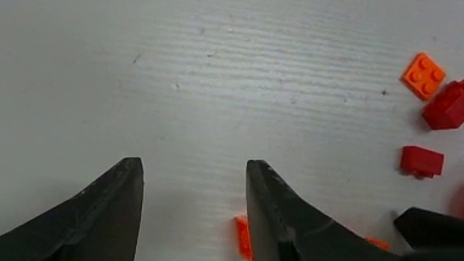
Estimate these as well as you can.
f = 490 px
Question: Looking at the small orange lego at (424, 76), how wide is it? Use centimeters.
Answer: 1.7 cm

